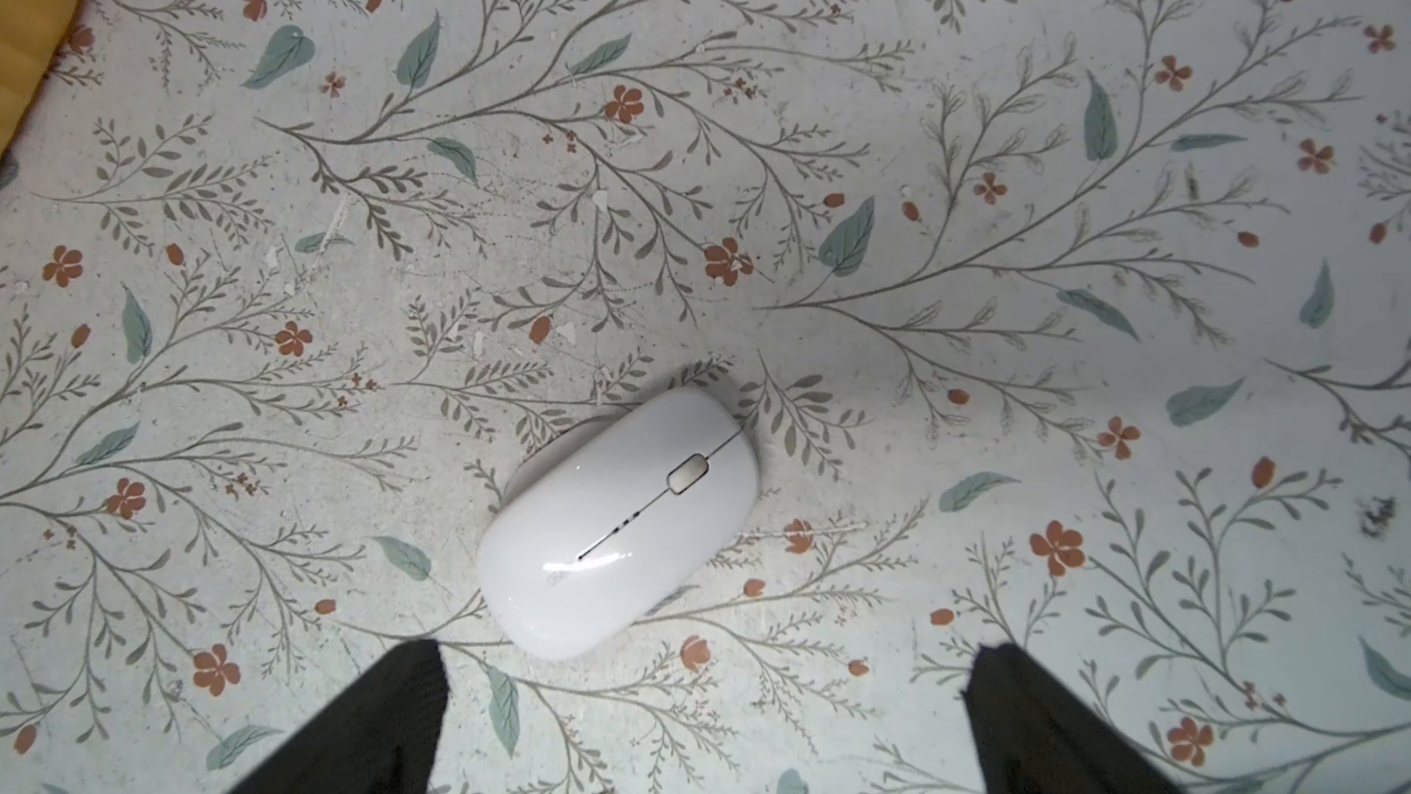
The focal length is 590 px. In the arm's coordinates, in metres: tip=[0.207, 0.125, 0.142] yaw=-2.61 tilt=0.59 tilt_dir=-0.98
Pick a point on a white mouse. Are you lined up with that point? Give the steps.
White mouse: at (629, 514)
Spot straight below the gripper: (731, 533)
Error right in the image: about -0.036 m
Error up in the image: about 0.008 m
Image right, in the arm's axes = (cos(yaw), sin(yaw)) = (cos(-2.61), sin(-2.61)) = (-0.862, -0.507)
Image up, in the arm's axes = (-sin(yaw), cos(yaw)) = (0.507, -0.862)
Move = error right * image right + error up * image up = -0.036 * (-0.862, -0.507) + 0.008 * (0.507, -0.862) = (0.035, 0.011) m
New position = tip + move = (0.207, 0.125) + (0.035, 0.011) = (0.242, 0.136) m
Distance to move = sqrt(0.035^2 + 0.011^2) = 0.037 m
Lined up (within 0.02 m)? 0.037 >= 0.02, so no
